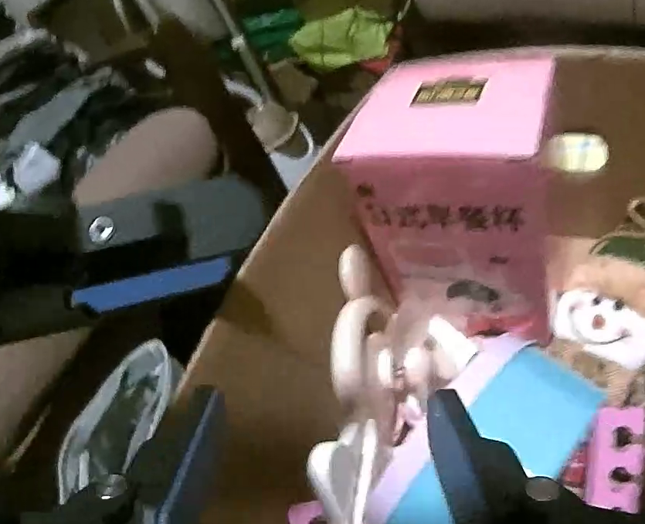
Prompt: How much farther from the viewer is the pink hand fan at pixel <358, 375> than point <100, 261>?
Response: 11.6 centimetres.

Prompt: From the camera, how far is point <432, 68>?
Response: 24.9 centimetres.

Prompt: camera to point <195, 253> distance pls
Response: 10.4 centimetres.

